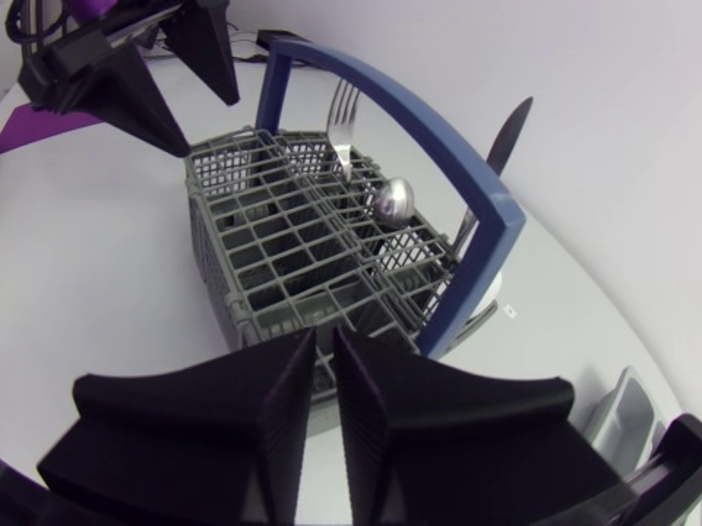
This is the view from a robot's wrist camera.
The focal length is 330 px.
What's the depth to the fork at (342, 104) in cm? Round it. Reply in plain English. The depth is 21 cm.
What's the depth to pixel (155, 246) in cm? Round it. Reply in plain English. The depth is 30 cm.
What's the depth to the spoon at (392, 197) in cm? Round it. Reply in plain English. The depth is 21 cm.
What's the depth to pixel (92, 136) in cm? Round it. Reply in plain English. The depth is 39 cm.
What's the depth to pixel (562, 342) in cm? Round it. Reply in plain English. The depth is 37 cm.
